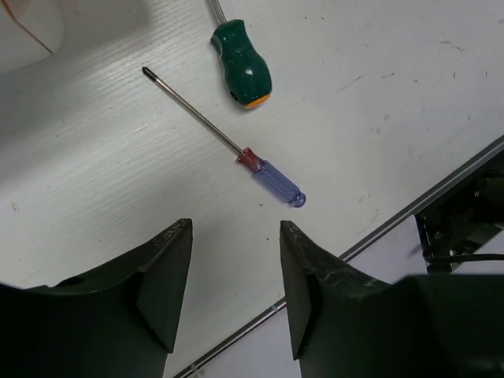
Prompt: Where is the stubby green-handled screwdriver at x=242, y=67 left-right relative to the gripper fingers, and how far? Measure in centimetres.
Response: right by 0.2

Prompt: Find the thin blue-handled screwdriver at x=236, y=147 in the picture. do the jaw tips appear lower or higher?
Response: Lower

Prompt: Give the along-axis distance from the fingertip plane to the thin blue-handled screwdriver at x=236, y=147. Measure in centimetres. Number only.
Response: 11.1

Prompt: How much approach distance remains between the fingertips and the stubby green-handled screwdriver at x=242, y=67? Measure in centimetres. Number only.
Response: 12.9

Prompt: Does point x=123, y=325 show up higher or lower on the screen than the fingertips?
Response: Lower

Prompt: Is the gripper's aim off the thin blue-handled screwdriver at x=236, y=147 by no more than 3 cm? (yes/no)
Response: No

